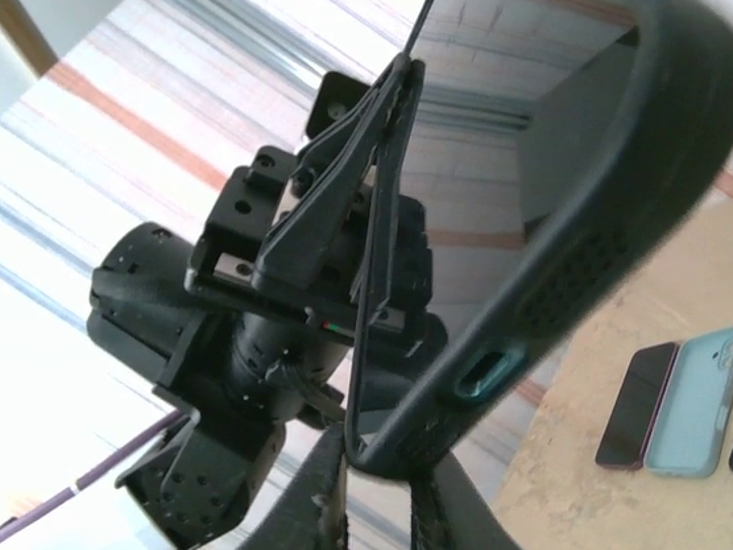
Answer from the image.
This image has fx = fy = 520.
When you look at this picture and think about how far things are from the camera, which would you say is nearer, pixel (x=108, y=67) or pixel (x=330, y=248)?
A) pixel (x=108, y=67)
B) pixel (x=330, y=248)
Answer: B) pixel (x=330, y=248)
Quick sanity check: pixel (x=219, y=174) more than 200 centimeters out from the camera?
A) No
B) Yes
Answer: A) No
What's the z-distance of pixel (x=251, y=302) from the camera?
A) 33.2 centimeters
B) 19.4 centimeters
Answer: B) 19.4 centimeters
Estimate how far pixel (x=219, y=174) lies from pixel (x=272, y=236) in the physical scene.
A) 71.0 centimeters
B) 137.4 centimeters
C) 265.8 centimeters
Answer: A) 71.0 centimeters
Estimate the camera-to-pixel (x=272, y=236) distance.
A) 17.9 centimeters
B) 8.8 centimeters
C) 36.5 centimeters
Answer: A) 17.9 centimeters
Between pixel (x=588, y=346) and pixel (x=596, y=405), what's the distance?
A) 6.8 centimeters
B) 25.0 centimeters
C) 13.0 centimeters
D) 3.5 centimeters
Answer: C) 13.0 centimeters
